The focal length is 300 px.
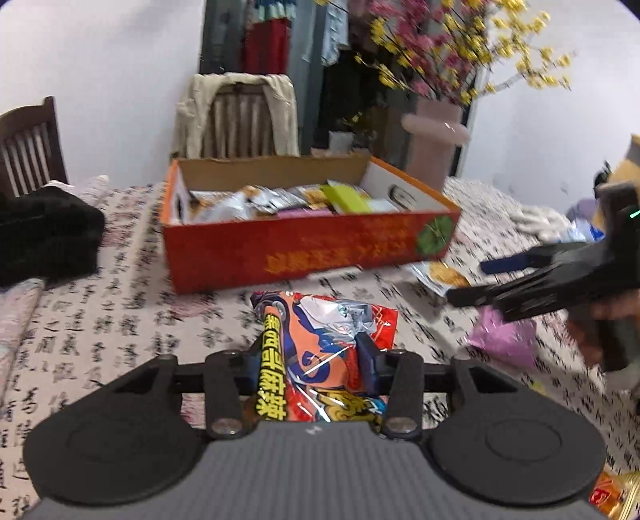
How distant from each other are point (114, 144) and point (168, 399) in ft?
5.82

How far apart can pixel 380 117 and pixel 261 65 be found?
113.31 inches

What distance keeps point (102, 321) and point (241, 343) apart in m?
0.13

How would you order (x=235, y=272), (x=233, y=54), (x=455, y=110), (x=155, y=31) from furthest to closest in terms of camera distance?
(x=233, y=54)
(x=155, y=31)
(x=455, y=110)
(x=235, y=272)

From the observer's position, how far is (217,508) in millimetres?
35

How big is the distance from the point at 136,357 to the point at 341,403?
0.16m

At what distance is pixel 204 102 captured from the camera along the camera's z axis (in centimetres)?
101.7

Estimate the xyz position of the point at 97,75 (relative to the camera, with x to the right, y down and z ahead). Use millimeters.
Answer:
(-1157, -1009, 1014)

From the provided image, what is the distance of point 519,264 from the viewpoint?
0.837 feet

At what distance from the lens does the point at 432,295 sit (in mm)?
290

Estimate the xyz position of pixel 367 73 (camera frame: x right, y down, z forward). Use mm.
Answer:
(678, -2482, 3243)

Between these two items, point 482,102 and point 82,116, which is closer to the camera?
point 82,116

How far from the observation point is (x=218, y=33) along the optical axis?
131.8cm

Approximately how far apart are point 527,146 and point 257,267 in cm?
293.6

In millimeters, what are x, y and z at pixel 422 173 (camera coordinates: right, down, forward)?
(219, -188, 562)

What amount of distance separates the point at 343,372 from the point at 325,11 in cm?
228.6

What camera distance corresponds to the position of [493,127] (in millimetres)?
2279

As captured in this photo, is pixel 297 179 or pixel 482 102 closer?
pixel 297 179

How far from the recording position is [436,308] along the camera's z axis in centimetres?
27.7

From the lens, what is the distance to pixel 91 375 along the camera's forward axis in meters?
0.16

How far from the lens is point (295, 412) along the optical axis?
0.375 feet

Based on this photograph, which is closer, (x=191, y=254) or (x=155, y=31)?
(x=191, y=254)

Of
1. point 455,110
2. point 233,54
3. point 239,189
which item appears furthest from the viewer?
point 233,54
